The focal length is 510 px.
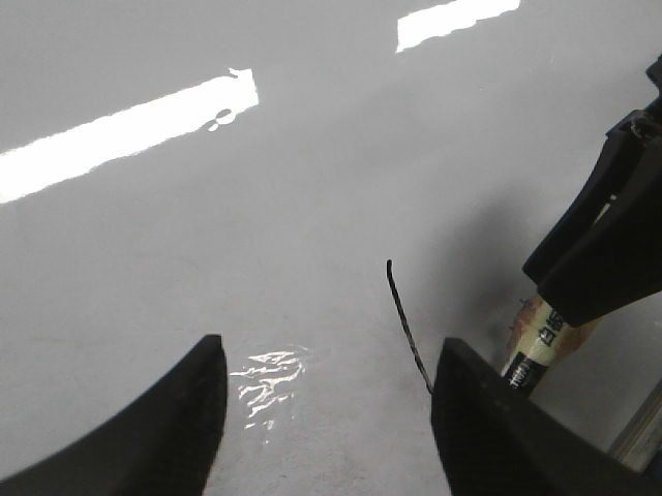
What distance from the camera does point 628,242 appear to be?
0.599 ft

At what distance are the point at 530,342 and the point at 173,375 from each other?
0.560 ft

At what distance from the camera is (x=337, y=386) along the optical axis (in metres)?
0.219

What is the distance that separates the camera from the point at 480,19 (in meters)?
0.344

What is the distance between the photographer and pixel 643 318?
0.316m

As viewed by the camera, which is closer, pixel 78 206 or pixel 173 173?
pixel 78 206

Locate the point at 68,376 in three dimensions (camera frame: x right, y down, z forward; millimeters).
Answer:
(-91, 52, 178)

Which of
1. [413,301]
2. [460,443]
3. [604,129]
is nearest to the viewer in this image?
[460,443]

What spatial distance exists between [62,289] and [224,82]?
4.64 inches

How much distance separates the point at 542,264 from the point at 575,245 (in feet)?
0.090

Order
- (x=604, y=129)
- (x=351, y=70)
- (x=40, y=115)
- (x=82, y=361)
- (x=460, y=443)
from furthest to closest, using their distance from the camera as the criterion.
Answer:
(x=604, y=129) → (x=351, y=70) → (x=40, y=115) → (x=82, y=361) → (x=460, y=443)

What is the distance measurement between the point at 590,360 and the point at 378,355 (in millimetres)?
135

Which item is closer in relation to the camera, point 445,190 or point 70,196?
point 70,196

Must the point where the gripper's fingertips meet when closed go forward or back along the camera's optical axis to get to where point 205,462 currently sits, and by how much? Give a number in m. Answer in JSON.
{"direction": "back", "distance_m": 0.018}

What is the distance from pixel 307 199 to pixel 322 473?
0.117 m

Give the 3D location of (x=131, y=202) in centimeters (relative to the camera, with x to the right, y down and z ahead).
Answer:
(-8.0, -1.0, 20.6)

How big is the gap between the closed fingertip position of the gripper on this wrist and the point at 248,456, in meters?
0.100

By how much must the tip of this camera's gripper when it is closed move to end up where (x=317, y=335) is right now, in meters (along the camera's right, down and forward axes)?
(-0.006, 0.014, 0.106)

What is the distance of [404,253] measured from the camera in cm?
25.6

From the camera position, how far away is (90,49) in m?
0.221

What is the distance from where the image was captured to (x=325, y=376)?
0.218 metres

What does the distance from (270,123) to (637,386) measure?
0.829 feet

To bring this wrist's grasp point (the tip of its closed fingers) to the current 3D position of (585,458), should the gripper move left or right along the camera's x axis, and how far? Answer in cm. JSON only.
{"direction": "right", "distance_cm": 3.5}

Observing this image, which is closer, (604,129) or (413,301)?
(413,301)

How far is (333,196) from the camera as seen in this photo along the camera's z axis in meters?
0.248

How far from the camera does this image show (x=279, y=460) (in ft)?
0.653

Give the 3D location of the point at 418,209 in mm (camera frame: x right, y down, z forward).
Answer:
(46, -10, 269)
